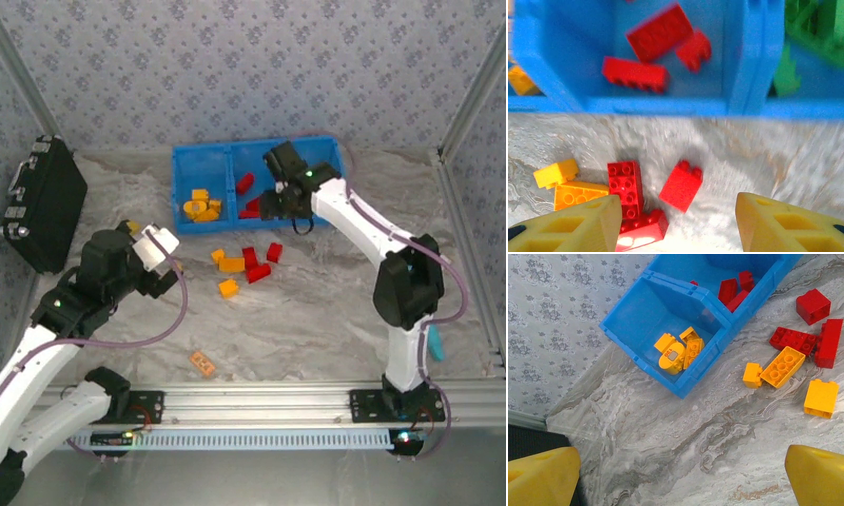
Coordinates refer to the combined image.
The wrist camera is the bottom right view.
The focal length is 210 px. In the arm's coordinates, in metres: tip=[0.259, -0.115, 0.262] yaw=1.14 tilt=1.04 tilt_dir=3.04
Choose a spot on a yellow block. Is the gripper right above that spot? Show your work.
Yellow block: pixel (821, 399)
Spot straight below the gripper: (769, 482)
Error right in the image ≈ 0.088 m
Error up in the image ≈ 0.092 m
Image right, in the arm's axes = (cos(yaw), sin(yaw)) = (cos(1.14), sin(1.14)) = (0.418, 0.909)
Image up, in the arm's axes = (-sin(yaw), cos(yaw)) = (-0.909, 0.418)
Move = error right · image right + error up · image up = 0.088 · (0.418, 0.909) + 0.092 · (-0.909, 0.418) = (-0.047, 0.118) m
Goal = tip + move = (0.259, -0.115) + (-0.047, 0.118) = (0.212, 0.003) m
Distance to move = √((-0.047)² + 0.118²) = 0.127 m
Lined up (within 0.02 m)? 0.127 ≥ 0.02, so no
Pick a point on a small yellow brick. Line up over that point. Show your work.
Small yellow brick: pixel (752, 375)
Spot straight below the gripper: (769, 482)
Error right in the image ≈ 0.011 m (as if seen from straight overhead; perspective puts the point's pixel left of the landing spot)
Error up in the image ≈ 0.149 m
Image right, in the arm's axes = (cos(yaw), sin(yaw)) = (cos(1.14), sin(1.14)) = (0.418, 0.909)
Image up, in the arm's axes = (-sin(yaw), cos(yaw)) = (-0.909, 0.418)
Move = error right · image right + error up · image up = 0.011 · (0.418, 0.909) + 0.149 · (-0.909, 0.418) = (-0.131, 0.072) m
Goal = tip + move = (0.259, -0.115) + (-0.131, 0.072) = (0.128, -0.043) m
Distance to move = √((-0.131)² + 0.072²) = 0.149 m
Lined up before moving (within 0.02 m)? 0.149 ≥ 0.02, so no
